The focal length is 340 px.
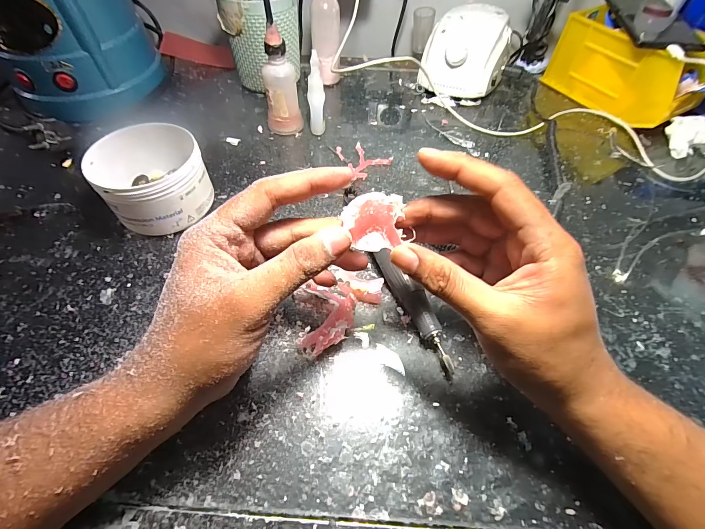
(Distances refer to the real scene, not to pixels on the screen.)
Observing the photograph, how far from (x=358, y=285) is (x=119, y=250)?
222 millimetres

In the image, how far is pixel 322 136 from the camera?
0.421 m

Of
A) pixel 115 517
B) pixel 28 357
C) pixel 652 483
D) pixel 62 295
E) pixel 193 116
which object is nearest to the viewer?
pixel 652 483

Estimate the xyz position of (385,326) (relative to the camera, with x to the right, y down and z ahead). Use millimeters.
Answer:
(27, 49, 273)

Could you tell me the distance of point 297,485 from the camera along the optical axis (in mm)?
209

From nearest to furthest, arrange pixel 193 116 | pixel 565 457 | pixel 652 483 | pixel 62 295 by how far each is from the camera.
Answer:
pixel 652 483
pixel 565 457
pixel 62 295
pixel 193 116

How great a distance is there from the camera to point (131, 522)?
0.198 meters

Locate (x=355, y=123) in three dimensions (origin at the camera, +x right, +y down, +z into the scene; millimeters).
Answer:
(3, -184, 443)

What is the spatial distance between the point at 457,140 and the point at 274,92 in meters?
0.223

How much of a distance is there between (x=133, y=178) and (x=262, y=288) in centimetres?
25.3

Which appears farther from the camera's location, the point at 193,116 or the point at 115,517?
the point at 193,116

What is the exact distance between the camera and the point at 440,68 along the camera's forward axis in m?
0.456

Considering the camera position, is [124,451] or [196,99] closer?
[124,451]

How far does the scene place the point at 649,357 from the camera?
264 mm

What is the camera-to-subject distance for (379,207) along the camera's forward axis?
0.201 meters

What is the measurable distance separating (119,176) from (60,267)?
0.096 metres

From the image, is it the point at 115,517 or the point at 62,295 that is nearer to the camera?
the point at 115,517

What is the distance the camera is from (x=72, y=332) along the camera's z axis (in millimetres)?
263

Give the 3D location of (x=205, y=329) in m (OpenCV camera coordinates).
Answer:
(-0.070, 0.031, 0.163)

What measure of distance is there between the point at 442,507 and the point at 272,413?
0.396ft

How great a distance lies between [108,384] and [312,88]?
13.67 inches

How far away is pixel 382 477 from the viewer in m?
0.212

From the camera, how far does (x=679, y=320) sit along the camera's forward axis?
0.930 ft
